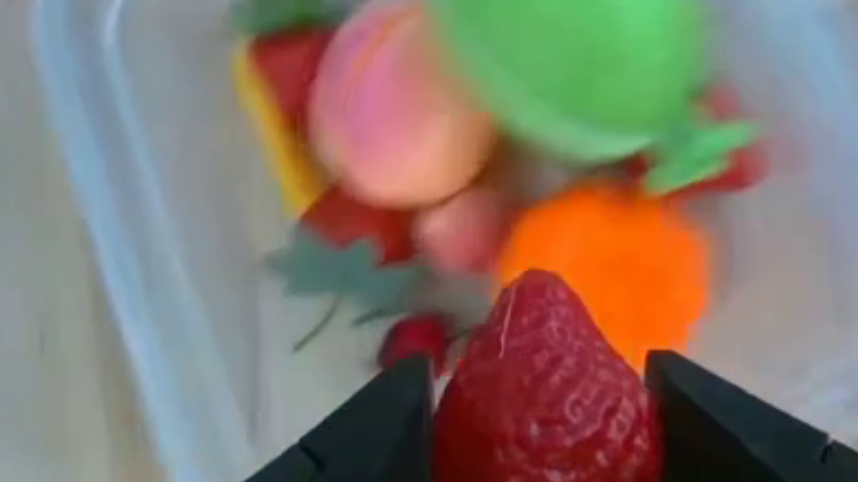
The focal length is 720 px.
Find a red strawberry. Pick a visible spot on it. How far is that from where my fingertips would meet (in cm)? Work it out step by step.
Where the fingertips would meet: at (559, 381), depth ~ 10.9 cm
Red strawberry: at (548, 430), depth ~ 8.9 cm
Forward = object depth - fingertip depth = 8.9 - 10.9 = -2.0 cm
Right of the fingertips ~ -0.3 cm
Down from the fingertips ~ 0.3 cm
Distance = sqrt(forward**2 + right**2 + down**2) = sqrt((-2.0)**2 + (-0.3)**2 + 0.3**2) = 2.0 cm
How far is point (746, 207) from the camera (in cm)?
19.4
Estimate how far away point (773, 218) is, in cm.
19.2
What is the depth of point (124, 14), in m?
0.20
